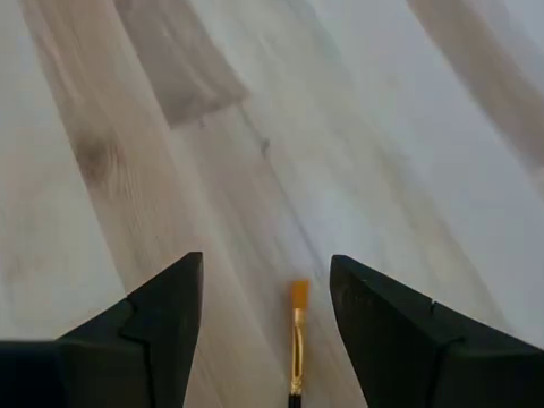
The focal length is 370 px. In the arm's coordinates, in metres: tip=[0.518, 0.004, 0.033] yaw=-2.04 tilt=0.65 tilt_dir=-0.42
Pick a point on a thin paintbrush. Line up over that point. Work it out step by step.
Thin paintbrush: at (299, 288)
Going straight down, the gripper lands at: (264, 282)
Gap right in the image: about 0.014 m
Gap up in the image: about -0.003 m
Image right, in the arm's axes = (cos(yaw), sin(yaw)) = (cos(-2.04), sin(-2.04)) = (-0.452, -0.892)
Image up, in the arm's axes = (-sin(yaw), cos(yaw)) = (0.892, -0.452)
Move = gap right * image right + gap up * image up = 0.014 * (-0.452, -0.892) + (-0.003) * (0.892, -0.452) = (-0.009, -0.011) m
New position = tip + move = (0.518, 0.004) + (-0.009, -0.011) = (0.509, -0.007) m
Distance to move = sqrt((-0.009)^2 + (-0.011)^2) = 0.014 m
Already lined up (within 0.02 m)? 0.014 < 0.02, so yes
